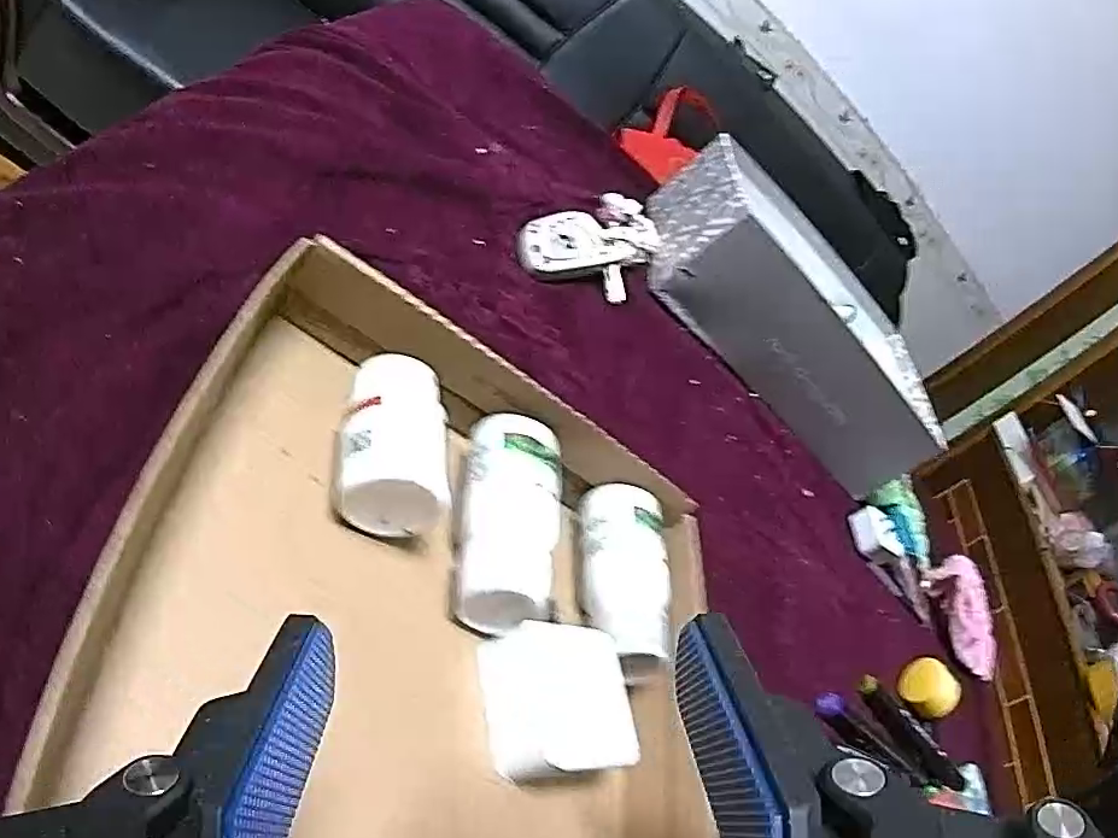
Question: Would a small pan to the right move the grey box @ (745, 269) closer to the edge of the picture?
Answer: No.

Question: With the camera held level facing south, which way from centre lies the white bottle @ (390, 486), east or west?
Answer: East.

